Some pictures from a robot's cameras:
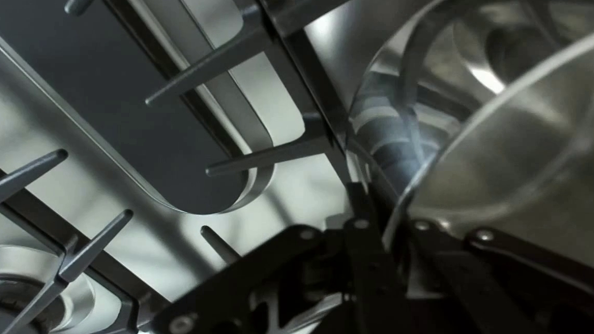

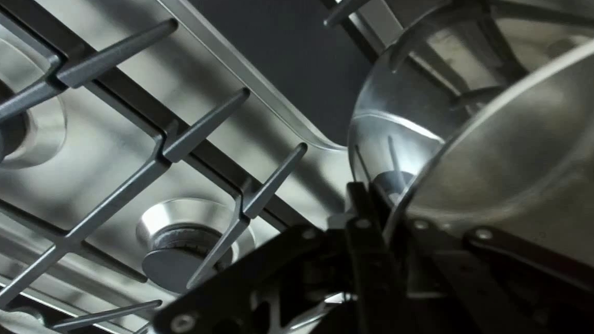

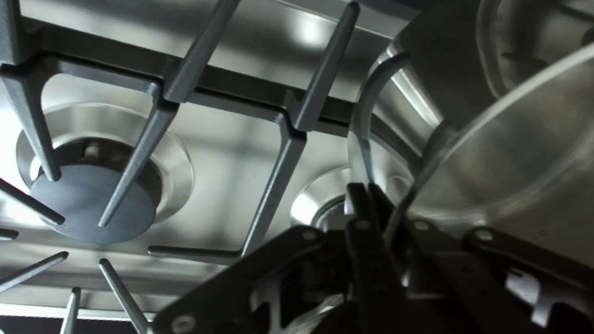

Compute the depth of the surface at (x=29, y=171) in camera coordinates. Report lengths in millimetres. 300 mm
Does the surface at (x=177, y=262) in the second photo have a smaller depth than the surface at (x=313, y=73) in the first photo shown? no
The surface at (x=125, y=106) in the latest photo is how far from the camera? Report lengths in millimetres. 287 mm
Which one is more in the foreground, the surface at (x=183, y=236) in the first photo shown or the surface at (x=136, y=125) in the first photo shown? the surface at (x=136, y=125) in the first photo shown
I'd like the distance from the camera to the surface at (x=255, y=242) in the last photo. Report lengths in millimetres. 291 mm
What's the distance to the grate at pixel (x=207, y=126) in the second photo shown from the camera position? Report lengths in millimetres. 252 mm
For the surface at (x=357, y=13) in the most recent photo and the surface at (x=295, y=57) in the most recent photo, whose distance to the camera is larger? the surface at (x=295, y=57) in the most recent photo
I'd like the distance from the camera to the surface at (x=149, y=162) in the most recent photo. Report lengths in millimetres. 308 mm
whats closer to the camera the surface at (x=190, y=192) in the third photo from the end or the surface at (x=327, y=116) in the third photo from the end the surface at (x=327, y=116) in the third photo from the end
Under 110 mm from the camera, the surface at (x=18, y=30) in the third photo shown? no
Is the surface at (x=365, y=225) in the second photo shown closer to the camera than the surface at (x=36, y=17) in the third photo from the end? yes
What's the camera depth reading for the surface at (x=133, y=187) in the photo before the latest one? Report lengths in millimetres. 275 mm
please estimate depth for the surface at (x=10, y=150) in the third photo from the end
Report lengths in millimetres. 324 mm
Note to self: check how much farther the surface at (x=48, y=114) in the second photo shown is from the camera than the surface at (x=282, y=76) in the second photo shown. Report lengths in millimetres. 51 mm
